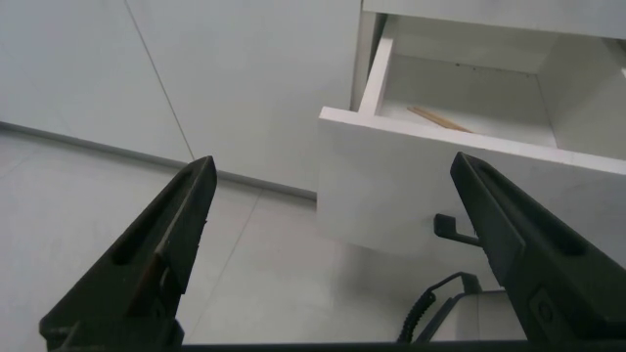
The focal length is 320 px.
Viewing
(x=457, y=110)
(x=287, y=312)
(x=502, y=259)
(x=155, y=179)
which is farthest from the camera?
(x=155, y=179)

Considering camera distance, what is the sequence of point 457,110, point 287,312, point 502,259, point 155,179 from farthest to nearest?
point 155,179 > point 287,312 > point 457,110 > point 502,259

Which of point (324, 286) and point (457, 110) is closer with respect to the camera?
point (457, 110)

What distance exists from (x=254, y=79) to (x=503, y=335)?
53.6 centimetres

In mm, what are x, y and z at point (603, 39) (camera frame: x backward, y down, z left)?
(-442, -194, -403)

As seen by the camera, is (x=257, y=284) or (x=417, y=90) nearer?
(x=417, y=90)

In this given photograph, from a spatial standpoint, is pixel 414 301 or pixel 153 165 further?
pixel 153 165

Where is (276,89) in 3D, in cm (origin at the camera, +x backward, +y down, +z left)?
(-55.6, -15.7, 5.7)

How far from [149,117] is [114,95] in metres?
0.078

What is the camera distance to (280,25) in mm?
470

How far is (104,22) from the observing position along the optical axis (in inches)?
21.63

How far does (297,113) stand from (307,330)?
17.00 inches

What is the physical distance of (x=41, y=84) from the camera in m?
0.716

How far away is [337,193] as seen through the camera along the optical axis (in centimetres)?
35.3

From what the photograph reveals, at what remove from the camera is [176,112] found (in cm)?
66.6

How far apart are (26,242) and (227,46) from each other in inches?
28.27

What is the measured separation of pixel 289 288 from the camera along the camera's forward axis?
0.714 metres

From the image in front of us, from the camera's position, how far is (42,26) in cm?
59.4

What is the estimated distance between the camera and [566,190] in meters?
0.270

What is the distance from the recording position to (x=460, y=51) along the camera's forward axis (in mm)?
621

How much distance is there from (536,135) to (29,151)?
1.277 metres

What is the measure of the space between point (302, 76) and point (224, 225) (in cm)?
44.8

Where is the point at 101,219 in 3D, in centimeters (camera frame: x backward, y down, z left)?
(-82.7, 9.7, 52.9)
